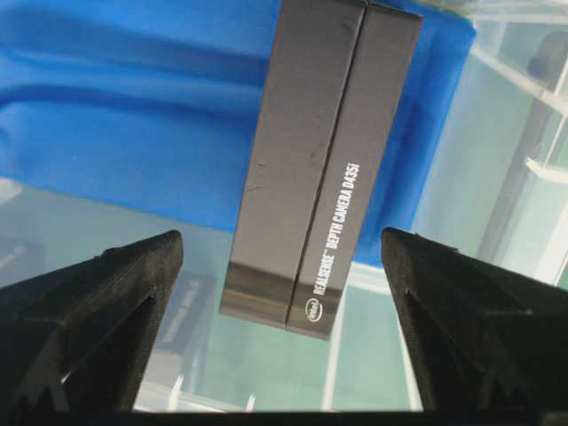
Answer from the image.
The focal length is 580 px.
### Find the distance between pixel (92, 103) and the camera. Measure in mm.
About 330 millimeters

### distance camera the box seen at (319, 160)
Measure in mm.
About 229 millimeters

### Tell me how far into the scene pixel (202, 23) sits, measured from the camera. Measure in mm.
About 304 millimeters

### From pixel (477, 400), how far is the box seen at (319, 160), in mm?
About 134 millimeters

### how far away is pixel (330, 359) from pixel (438, 89)
Measure in mm.
About 147 millimeters

### what depth is pixel (330, 359) at
Measure in mm.
About 265 millimeters

